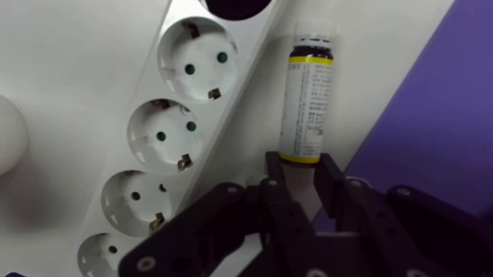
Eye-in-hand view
**Question:** Tracing a straight line with your finger from the power strip toward the small bottle at <309, 82>, do you move right or left?
**Answer:** right

**Question:** If the small bottle at <309, 82> drifted to the left in the image, would it gain clearance from the power strip?
**Answer:** no

